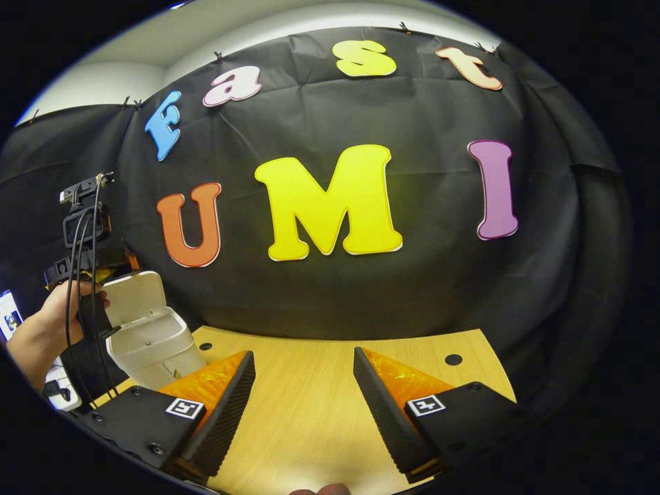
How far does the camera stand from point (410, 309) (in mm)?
619

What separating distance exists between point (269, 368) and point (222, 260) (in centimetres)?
42.2

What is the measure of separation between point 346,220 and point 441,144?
1.200 ft

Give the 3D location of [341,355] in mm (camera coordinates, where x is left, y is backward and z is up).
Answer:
(-44, -629, -389)

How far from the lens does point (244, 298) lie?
680mm

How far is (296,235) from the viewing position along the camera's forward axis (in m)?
0.595

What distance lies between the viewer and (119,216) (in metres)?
0.607

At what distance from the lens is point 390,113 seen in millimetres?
493

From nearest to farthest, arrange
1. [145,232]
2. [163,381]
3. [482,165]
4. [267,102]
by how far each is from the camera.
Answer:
[163,381] → [482,165] → [267,102] → [145,232]

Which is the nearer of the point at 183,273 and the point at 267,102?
the point at 267,102

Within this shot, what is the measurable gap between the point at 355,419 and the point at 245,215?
0.691 metres

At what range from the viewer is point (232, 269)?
655 mm

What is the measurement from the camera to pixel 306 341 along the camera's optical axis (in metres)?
0.715

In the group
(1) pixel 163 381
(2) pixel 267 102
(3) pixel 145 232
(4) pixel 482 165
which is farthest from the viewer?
(3) pixel 145 232

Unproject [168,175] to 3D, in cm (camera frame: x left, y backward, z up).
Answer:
(57.7, -60.6, 30.8)

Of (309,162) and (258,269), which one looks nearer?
(309,162)

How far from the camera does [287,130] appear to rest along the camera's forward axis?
54.3 cm

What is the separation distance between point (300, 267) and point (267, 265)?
0.341 ft

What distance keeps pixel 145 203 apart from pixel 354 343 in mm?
985

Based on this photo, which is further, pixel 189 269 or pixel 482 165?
pixel 189 269

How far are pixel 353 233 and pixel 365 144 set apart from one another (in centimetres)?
27.3

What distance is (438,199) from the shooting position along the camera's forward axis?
1.683 ft

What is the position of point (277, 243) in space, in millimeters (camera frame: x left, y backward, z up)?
(147, -609, 13)
